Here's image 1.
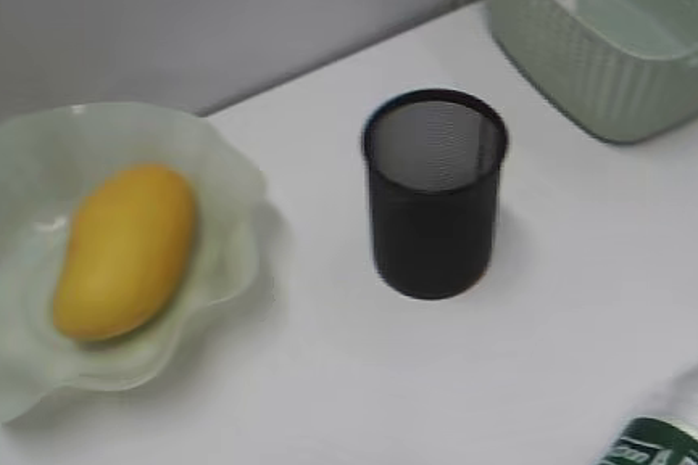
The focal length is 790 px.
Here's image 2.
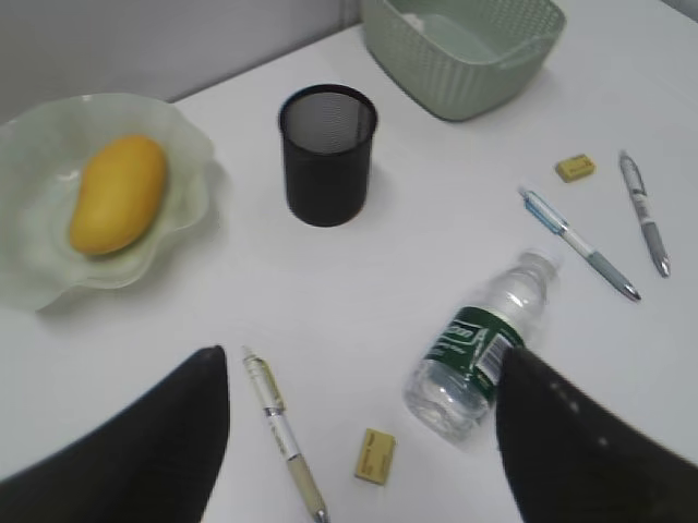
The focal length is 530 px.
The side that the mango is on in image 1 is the left.
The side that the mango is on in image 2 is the left.
